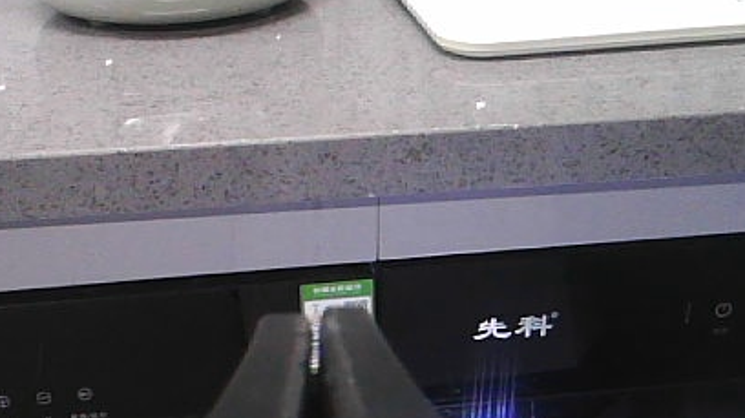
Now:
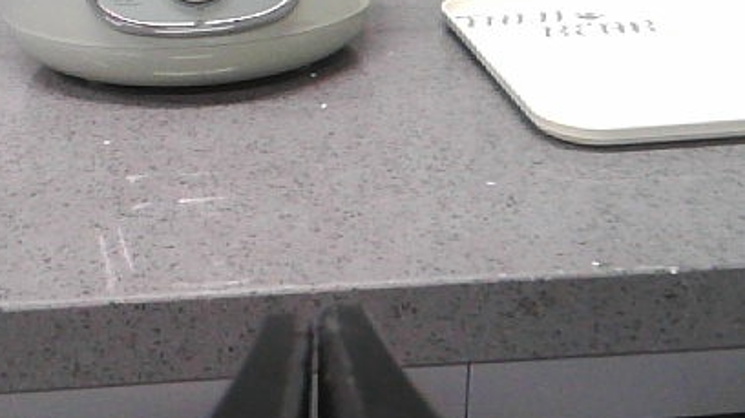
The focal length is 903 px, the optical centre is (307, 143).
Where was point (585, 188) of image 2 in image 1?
[466, 83]
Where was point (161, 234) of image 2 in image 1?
[152, 114]
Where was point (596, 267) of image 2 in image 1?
[462, 126]
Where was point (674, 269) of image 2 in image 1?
[516, 125]
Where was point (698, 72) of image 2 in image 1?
[572, 9]
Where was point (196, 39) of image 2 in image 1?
out of view
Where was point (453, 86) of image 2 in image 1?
[381, 23]
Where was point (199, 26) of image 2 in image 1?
out of view
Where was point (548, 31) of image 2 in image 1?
out of view
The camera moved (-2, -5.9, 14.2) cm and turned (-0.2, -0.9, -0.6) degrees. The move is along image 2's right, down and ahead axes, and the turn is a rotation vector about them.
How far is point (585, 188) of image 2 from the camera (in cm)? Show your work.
Match in image 1: (466, 83)
Lens distortion: small
Without the rotation = (466, 83) rotated by (0.2, 0.9, 0.6) degrees = (481, 81)
Disparity in y = 81 - 188 = -107 px
Pixels from centre = 81 - 143 = -62 px
Depth = (focal length * move down - pixels from centre * move ahead) / disparity = (903 * (-5.9) - (-62) * 14.2) / (-107) = (-5327.7 - (-880.4)) / (-107) = -4447.3 / (-107) = 41.6 cm
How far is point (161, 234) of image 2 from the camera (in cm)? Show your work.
Match in image 1: (152, 114)
Lens distortion: small
Without the rotation = (152, 114) rotated by (0.2, 0.9, 0.6) degrees = (167, 109)
Disparity in y = 109 - 234 = -125 px
Pixels from centre = 109 - 143 = -34 px
Depth = (focal length * move down - pixels from centre * move ahead) / disparity = (903 * (-5.9) - (-34) * 14.2) / (-125) = (-5327.7 - (-482.8)) / (-125) = -4844.9 / (-125) = 38.8 cm
